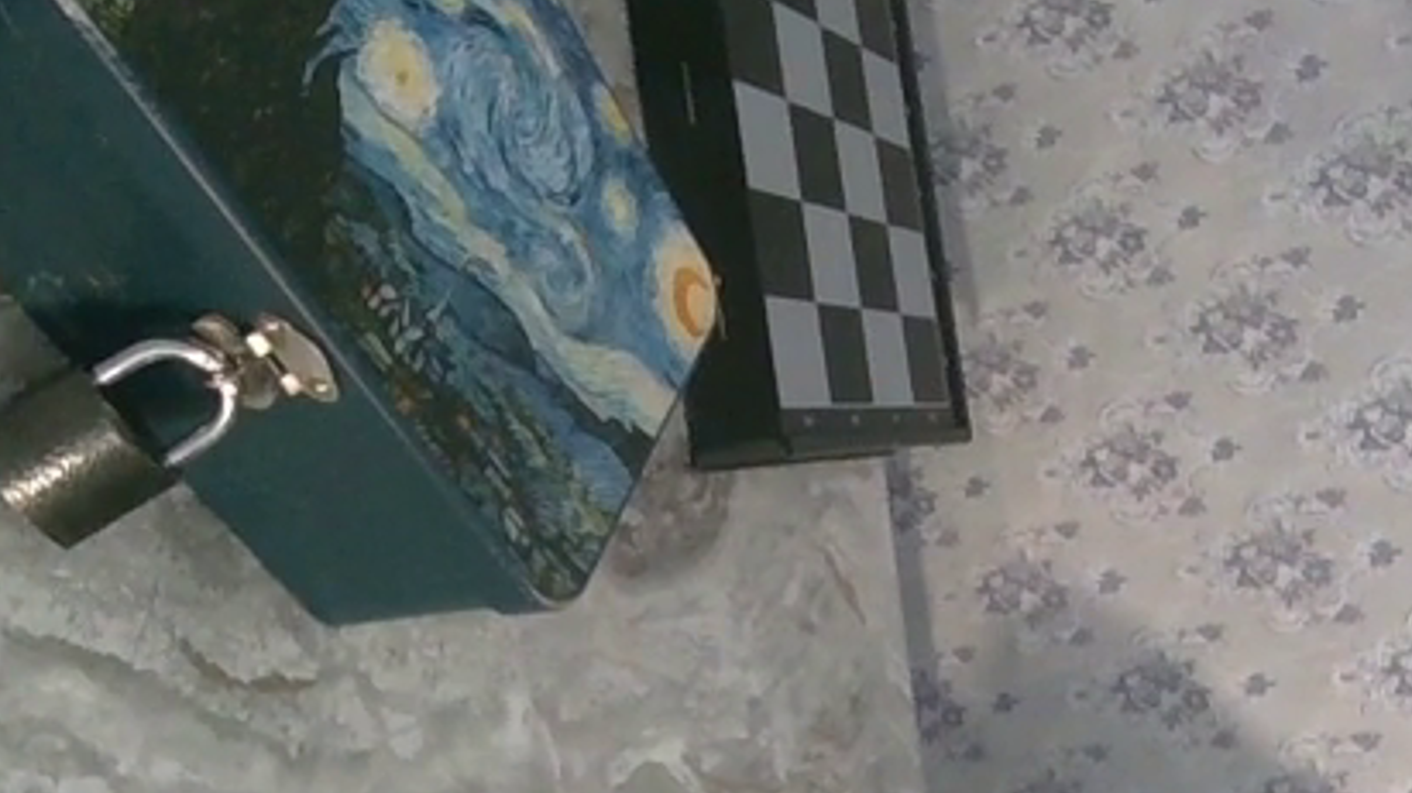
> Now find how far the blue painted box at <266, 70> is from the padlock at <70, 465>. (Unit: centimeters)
Estimated: 8.8 centimeters.
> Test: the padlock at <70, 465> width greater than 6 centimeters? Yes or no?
no
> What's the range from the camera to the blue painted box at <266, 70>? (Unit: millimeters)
The blue painted box at <266, 70> sits about 255 millimeters away.
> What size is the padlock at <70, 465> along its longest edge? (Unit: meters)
around 0.052 meters
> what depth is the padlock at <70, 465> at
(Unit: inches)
The camera is 10.6 inches from the padlock at <70, 465>.
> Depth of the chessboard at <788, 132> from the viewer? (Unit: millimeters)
About 519 millimeters.
